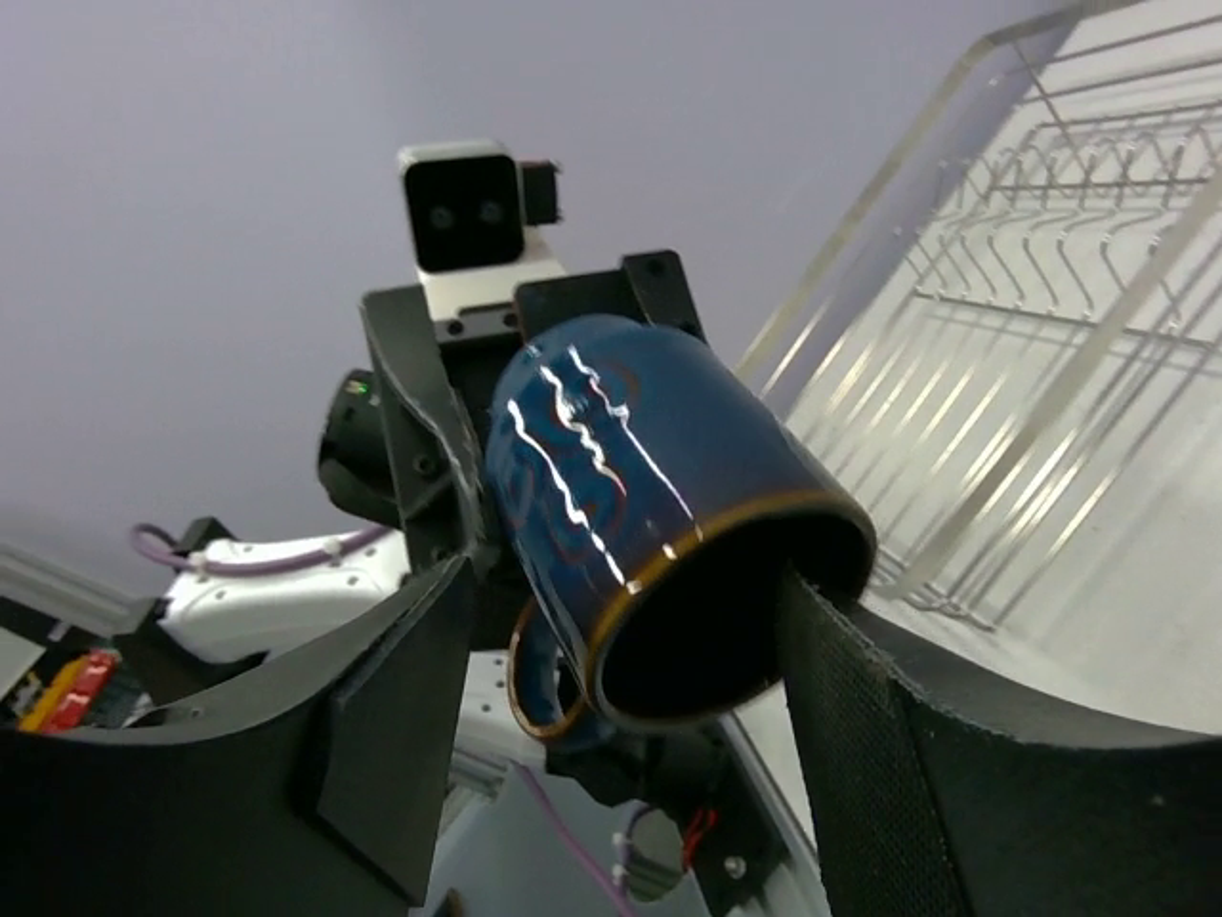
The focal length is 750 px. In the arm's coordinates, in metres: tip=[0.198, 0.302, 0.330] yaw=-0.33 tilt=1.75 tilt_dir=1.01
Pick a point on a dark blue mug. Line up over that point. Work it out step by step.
Dark blue mug: at (655, 495)
Going straight down, the gripper lands at: (677, 596)
Error right in the image ~ 0.025 m, ignoring height (the point only appears left of the landing spot because of the viewpoint)
Error up in the image ~ -0.016 m, ignoring height (the point only appears above the landing spot because of the viewpoint)
Image right, in the arm's axes = (cos(yaw), sin(yaw)) = (cos(-0.33), sin(-0.33)) = (0.946, -0.324)
Image up, in the arm's axes = (-sin(yaw), cos(yaw)) = (0.324, 0.946)
Move = error right * image right + error up * image up = 0.025 * (0.946, -0.324) + (-0.016) * (0.324, 0.946) = (0.018, -0.023) m
Goal = tip + move = (0.198, 0.302) + (0.018, -0.023) = (0.216, 0.279) m
Distance to move = sqrt(0.018**2 + (-0.023)**2) = 0.029 m
Lined up before moving (within 0.02 m)? 0.029 >= 0.02, so no
